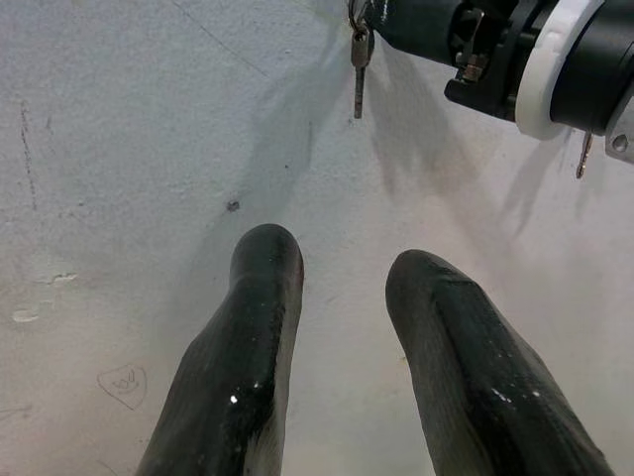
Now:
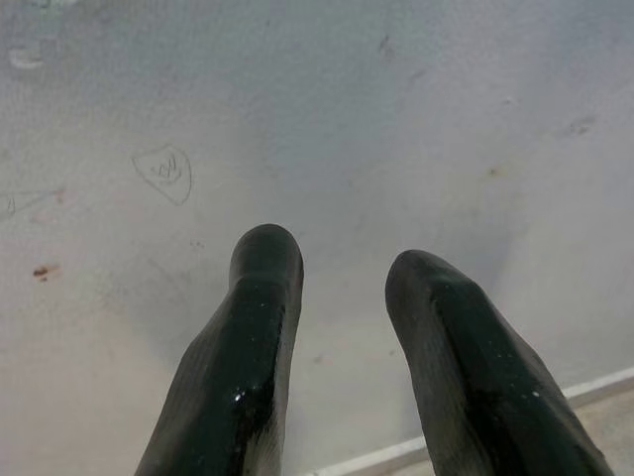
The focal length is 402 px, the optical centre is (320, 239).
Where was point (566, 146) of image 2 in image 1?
hidden
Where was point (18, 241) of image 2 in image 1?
out of view
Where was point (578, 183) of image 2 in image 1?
hidden
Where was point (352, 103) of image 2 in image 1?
hidden
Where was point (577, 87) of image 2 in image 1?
hidden
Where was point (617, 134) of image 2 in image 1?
hidden
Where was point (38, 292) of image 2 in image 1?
out of view
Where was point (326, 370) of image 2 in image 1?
out of view
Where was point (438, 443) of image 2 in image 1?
on the gripper
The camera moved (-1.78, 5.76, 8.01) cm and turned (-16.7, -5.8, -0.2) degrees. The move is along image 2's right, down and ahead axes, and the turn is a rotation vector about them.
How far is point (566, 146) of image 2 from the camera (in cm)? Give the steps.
Match in image 1: hidden, so can't triangulate
Depth ≈ 34.0 cm
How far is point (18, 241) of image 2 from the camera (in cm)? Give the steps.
Match in image 1: out of view, so can't triangulate
Depth ≈ 24.9 cm
